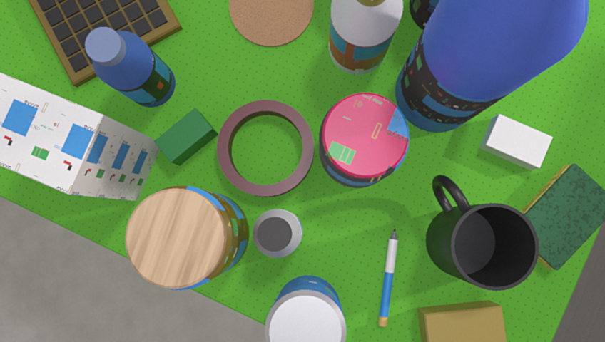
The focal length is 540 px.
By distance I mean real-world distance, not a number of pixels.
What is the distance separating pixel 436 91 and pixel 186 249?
236 mm

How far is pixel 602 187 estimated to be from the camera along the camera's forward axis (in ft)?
1.823

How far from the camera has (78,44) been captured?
0.571 meters

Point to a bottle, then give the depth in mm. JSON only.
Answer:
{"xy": [130, 66], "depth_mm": 472}

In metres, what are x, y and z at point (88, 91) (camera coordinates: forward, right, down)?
(0.581, -0.231, -0.086)

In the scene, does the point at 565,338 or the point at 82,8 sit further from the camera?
the point at 565,338

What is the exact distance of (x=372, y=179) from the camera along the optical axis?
47.3 centimetres

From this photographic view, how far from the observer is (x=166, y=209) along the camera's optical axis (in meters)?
0.428

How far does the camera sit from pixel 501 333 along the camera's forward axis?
0.507 metres

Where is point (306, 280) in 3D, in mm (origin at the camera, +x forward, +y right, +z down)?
(507, 4, 103)

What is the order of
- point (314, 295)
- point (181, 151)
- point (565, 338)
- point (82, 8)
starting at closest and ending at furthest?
point (314, 295) < point (181, 151) < point (82, 8) < point (565, 338)

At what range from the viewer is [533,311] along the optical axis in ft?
1.794

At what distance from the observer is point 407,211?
0.559 m

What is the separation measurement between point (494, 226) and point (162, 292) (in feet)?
2.882

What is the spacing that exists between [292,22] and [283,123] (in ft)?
0.359

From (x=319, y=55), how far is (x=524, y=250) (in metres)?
0.281

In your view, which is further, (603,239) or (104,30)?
(603,239)

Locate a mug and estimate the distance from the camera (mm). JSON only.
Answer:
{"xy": [481, 240], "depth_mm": 551}

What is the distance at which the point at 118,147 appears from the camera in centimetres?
46.7
